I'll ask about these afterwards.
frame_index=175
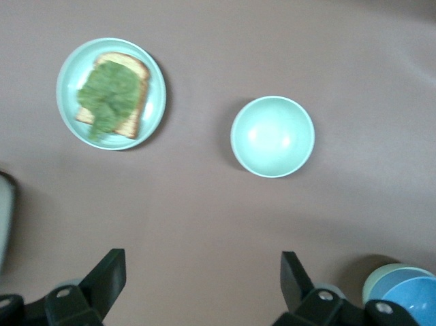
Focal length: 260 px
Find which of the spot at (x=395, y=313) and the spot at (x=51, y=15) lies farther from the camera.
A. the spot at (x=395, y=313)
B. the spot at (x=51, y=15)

B. the spot at (x=51, y=15)

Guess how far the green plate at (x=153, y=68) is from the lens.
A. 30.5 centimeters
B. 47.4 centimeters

B. 47.4 centimeters

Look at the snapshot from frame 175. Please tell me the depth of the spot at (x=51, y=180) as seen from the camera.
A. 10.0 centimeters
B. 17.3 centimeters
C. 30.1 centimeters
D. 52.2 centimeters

D. 52.2 centimeters

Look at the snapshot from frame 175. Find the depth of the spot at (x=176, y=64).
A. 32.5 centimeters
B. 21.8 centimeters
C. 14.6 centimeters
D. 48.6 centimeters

D. 48.6 centimeters

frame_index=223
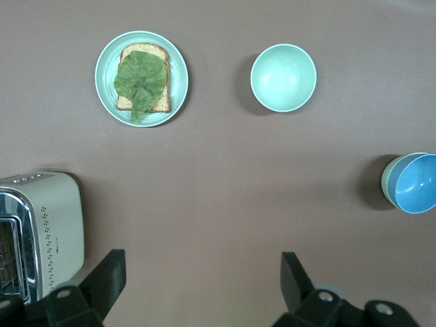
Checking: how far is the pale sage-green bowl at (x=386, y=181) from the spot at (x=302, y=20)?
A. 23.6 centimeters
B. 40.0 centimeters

B. 40.0 centimeters

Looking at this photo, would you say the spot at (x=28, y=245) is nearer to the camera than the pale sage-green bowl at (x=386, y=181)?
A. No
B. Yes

B. Yes

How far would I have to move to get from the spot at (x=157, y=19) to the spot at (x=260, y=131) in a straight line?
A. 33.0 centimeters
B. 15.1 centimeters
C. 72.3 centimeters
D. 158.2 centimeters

A. 33.0 centimeters

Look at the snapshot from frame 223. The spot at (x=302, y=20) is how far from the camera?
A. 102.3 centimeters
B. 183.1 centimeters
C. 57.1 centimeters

C. 57.1 centimeters

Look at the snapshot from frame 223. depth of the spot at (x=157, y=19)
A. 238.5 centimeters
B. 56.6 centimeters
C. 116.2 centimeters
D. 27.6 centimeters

B. 56.6 centimeters

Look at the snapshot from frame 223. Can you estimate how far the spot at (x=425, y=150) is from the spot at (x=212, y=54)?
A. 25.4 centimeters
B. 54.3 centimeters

B. 54.3 centimeters

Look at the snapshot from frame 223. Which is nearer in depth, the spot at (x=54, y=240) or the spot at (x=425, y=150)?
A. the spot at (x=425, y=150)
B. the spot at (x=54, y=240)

B. the spot at (x=54, y=240)

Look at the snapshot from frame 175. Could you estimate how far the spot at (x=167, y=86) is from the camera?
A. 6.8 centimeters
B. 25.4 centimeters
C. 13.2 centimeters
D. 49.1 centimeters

D. 49.1 centimeters

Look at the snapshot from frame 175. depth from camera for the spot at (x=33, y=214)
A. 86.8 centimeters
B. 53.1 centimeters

B. 53.1 centimeters

